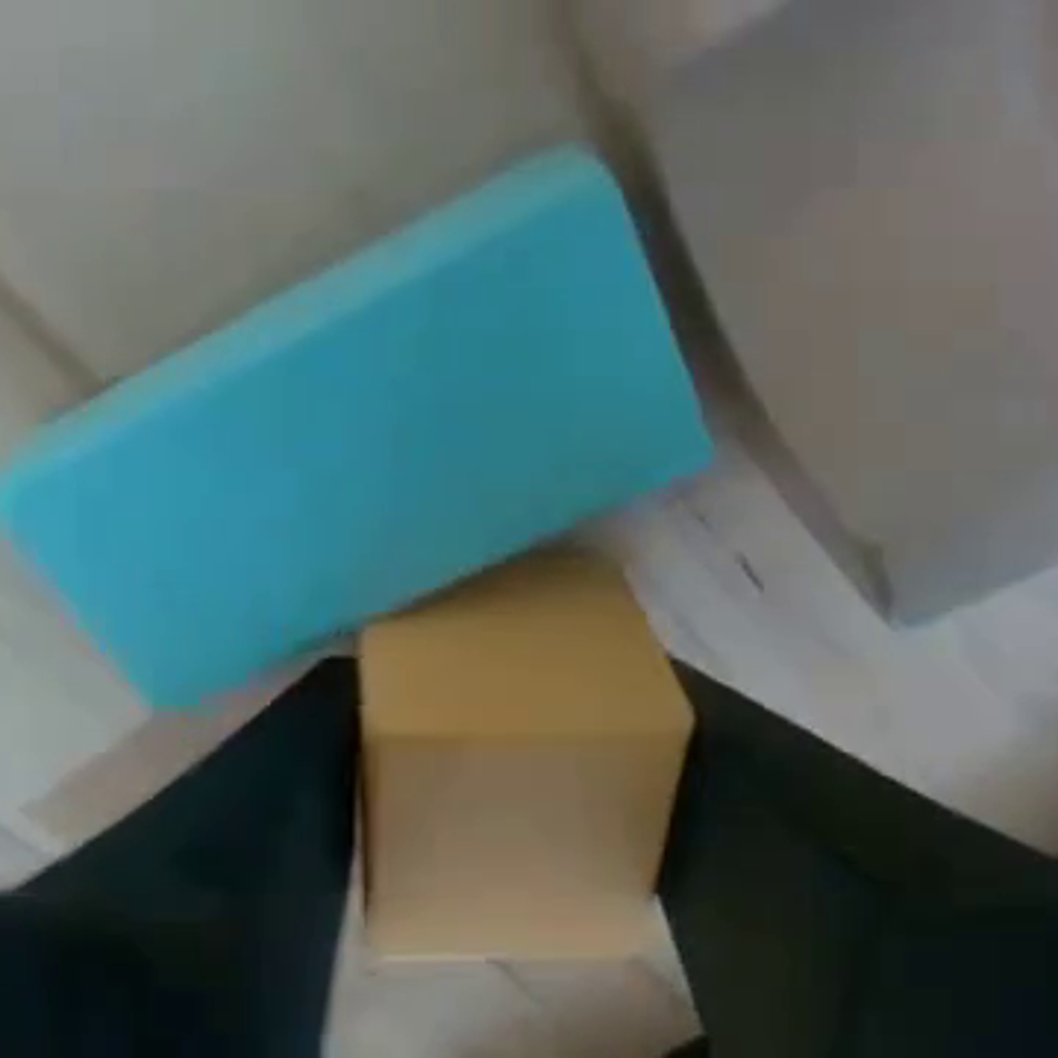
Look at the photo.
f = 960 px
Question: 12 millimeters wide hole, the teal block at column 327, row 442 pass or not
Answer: No.

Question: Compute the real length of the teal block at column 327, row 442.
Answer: 55 millimeters.

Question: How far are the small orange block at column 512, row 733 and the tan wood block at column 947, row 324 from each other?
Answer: 58 millimeters.

